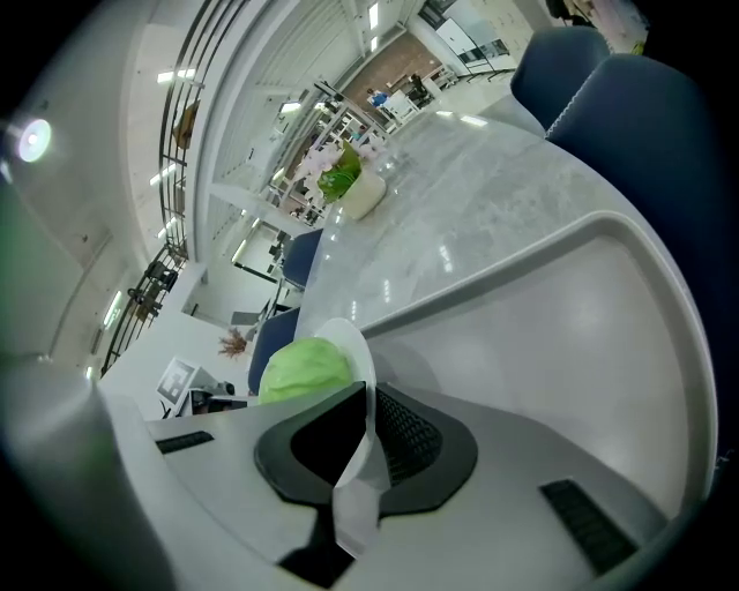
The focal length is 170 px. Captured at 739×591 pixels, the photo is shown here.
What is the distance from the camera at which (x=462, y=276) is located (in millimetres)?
167

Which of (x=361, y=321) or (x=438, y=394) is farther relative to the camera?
(x=361, y=321)

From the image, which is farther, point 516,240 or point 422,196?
point 422,196

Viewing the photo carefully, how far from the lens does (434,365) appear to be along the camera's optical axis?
141 mm

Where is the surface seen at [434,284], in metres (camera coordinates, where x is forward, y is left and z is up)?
(0.191, -0.072, 0.018)

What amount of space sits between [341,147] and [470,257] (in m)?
0.37

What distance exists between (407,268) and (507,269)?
0.14 metres

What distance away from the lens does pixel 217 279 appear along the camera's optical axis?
4.66 metres

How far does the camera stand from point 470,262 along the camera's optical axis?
0.540ft

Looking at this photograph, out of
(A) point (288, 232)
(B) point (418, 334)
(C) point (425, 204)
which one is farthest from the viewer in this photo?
(A) point (288, 232)

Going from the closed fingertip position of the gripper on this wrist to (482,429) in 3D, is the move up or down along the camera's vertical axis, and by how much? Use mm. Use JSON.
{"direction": "down", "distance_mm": 41}

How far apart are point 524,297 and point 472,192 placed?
167 millimetres

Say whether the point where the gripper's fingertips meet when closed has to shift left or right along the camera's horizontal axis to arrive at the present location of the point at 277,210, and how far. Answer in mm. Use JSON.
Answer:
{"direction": "left", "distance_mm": 1625}

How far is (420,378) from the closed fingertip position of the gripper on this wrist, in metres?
0.07

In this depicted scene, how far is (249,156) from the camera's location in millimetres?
1683

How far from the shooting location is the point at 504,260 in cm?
10.9

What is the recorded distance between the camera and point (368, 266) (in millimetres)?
322

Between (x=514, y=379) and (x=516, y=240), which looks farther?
(x=516, y=240)

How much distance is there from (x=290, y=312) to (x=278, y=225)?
287.9cm

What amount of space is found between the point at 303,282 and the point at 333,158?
0.50 m

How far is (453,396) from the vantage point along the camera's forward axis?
0.390 feet

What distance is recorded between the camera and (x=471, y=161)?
20.9cm

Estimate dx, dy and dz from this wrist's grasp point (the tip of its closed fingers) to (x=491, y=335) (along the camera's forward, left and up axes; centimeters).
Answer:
(0.8, -9.6, 2.7)

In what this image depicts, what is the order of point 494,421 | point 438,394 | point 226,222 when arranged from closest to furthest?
point 494,421
point 438,394
point 226,222

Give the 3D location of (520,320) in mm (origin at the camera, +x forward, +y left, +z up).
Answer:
(101, -105, -14)

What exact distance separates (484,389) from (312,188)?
460 millimetres

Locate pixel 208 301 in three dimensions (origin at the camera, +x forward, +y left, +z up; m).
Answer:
(4.294, 5.081, -0.040)
